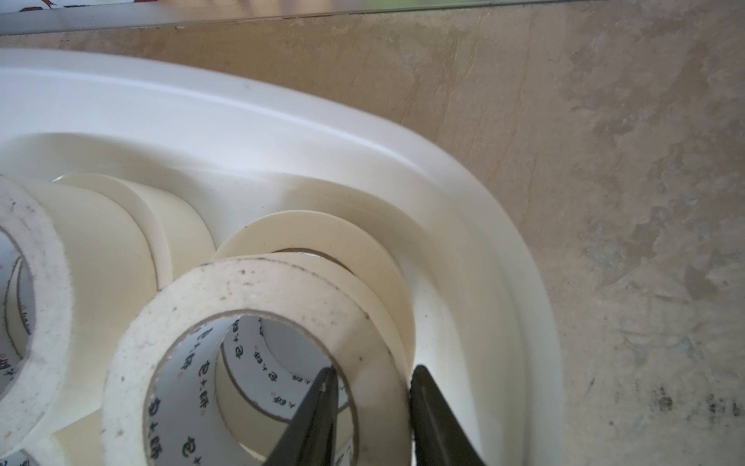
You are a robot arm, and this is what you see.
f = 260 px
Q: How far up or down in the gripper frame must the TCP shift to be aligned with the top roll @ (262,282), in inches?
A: It's 1.2 inches up in the gripper's frame.
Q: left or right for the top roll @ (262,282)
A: Looks like left.
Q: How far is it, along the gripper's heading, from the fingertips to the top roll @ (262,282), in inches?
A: Estimated 0.5 inches.
